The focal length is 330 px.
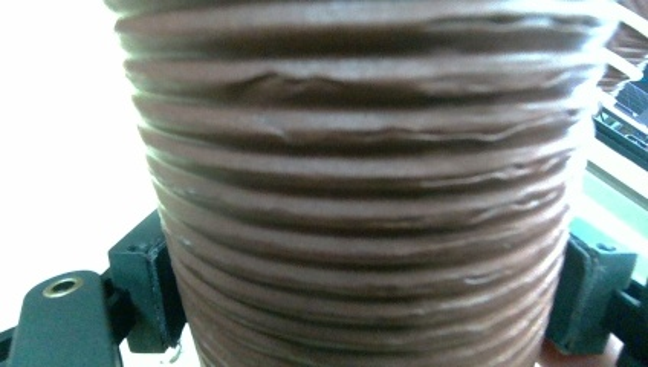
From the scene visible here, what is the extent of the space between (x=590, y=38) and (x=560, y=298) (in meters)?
0.055

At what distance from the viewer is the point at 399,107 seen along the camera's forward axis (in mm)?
37

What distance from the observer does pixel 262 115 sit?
1.53 inches

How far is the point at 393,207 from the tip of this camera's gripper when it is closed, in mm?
72

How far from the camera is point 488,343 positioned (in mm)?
52

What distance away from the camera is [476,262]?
0.045m

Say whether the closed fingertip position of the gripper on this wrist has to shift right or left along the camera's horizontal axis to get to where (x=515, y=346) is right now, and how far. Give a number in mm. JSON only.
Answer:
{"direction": "right", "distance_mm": 24}

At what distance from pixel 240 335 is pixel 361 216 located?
0.098ft

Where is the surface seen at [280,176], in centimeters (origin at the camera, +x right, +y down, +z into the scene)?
(-0.5, -0.1, 4.0)

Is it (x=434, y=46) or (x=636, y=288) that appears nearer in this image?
(x=434, y=46)

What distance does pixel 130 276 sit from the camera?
2.56 inches

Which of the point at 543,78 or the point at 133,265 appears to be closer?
the point at 543,78

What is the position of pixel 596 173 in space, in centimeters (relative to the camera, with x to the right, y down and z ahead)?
(105.6, -3.7, 127.1)

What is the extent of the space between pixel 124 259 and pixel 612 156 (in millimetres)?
1577

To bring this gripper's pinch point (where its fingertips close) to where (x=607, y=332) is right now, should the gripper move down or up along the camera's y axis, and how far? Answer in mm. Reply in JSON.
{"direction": "down", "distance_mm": 25}

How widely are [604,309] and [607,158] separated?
4.974 feet

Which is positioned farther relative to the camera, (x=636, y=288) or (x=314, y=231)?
(x=636, y=288)

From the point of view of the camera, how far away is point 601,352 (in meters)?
0.070

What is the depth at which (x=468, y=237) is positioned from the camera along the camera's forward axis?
0.044 m

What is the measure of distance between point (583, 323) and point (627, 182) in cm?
156.6

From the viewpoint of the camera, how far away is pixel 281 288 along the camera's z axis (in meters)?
0.046

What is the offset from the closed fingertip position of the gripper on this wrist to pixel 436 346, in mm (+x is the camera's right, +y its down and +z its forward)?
(8, 18, -63)

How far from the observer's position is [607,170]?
123.7 centimetres

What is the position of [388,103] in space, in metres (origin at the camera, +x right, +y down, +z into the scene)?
(0.007, -0.009, 0.037)
